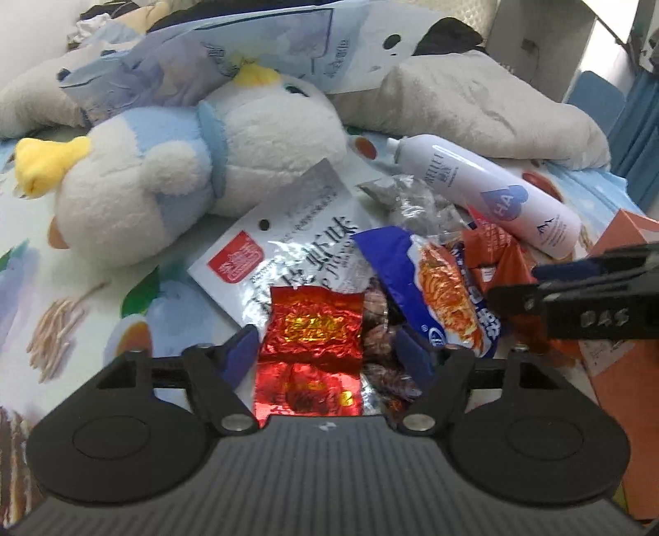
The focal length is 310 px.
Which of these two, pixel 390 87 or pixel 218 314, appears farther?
pixel 390 87

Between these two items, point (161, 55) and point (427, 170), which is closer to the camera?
point (161, 55)

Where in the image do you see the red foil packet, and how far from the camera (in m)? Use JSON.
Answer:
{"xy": [315, 330], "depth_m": 0.157}

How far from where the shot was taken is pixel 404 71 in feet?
1.088

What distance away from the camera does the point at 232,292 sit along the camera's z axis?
178 mm

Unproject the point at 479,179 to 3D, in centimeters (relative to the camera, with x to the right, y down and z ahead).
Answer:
(14.7, -7.7, 27.0)

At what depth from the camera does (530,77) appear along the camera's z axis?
1.467 meters

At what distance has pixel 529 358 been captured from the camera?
3.20 inches

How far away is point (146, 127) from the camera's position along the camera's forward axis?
14.2cm

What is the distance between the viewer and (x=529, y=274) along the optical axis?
0.176 m

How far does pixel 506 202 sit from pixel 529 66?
2.068 metres

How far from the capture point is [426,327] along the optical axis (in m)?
0.162

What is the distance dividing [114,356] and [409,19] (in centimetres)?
32.4

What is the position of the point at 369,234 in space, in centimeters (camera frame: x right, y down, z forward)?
(2.5, -1.5, 19.0)

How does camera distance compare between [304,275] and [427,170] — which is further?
[427,170]

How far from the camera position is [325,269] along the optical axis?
0.626 feet

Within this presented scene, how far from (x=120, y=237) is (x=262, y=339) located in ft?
0.322

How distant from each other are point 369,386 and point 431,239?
4.19 inches
